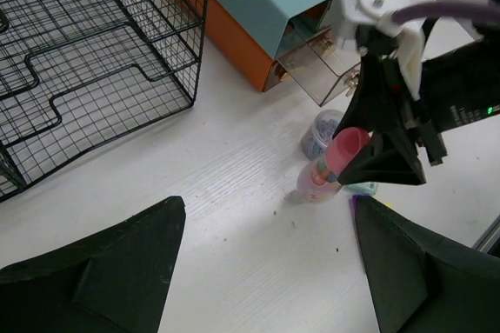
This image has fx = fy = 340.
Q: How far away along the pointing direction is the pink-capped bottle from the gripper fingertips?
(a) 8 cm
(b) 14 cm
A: b
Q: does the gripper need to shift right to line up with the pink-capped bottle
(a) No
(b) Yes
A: b
